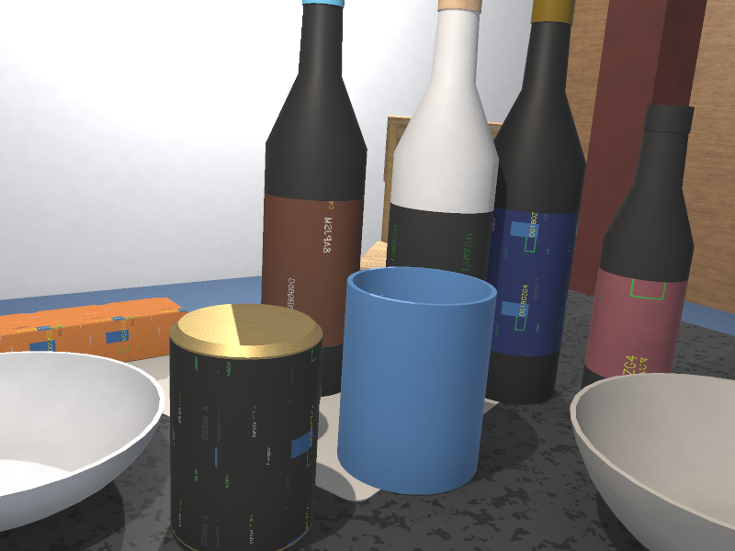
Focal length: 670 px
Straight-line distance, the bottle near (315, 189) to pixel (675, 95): 55.8 in.
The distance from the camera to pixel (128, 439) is 15.6 in.
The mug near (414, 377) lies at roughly 14.6 in from the camera.
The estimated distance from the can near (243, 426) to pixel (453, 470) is 5.8 in.
